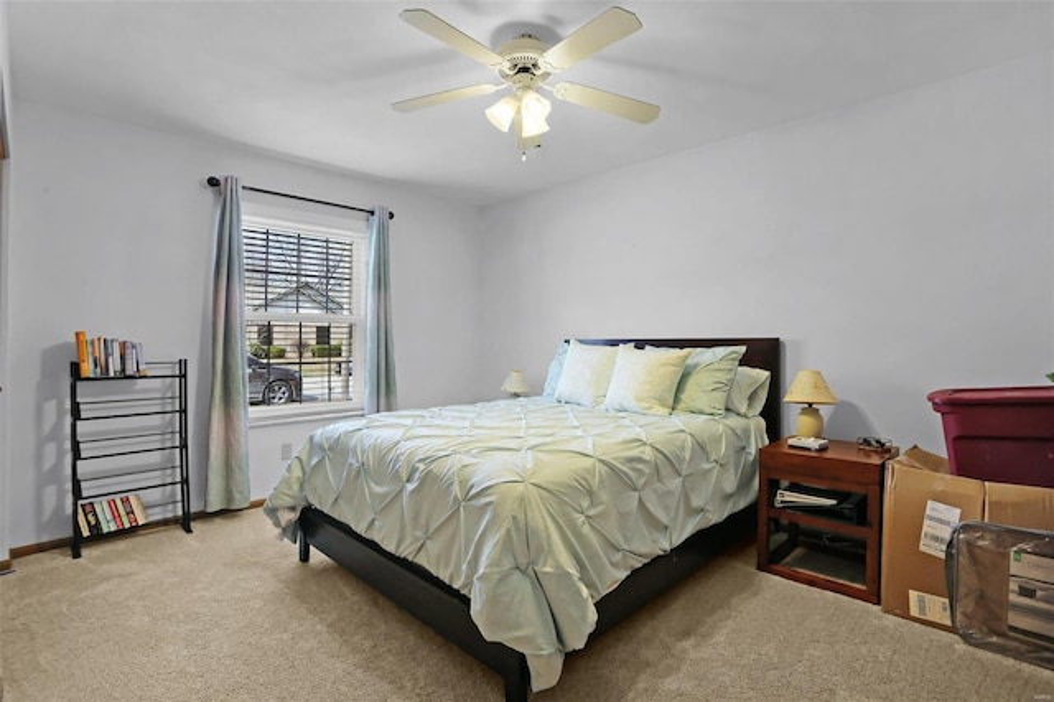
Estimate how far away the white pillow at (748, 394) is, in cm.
302.7
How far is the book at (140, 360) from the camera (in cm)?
300.8
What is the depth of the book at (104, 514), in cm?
293.8
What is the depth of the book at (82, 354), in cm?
279.5
